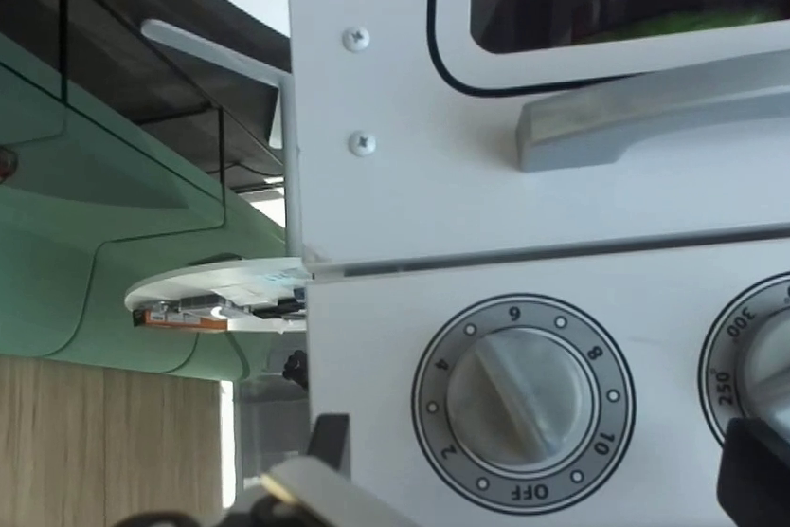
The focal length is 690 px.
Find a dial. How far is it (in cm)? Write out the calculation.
Pixel: (520, 382)
Opposite edges: (412, 404), (633, 404)
Apparent span = 633 - 412 = 221 px
Physical span ≈ 5.9 cm
Distance from the camera = focal length · physical span / apparent span = 690 · 5.9 / 221 = 18.4 cm
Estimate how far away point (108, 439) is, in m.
2.688
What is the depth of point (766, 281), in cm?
18.3
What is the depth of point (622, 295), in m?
0.187
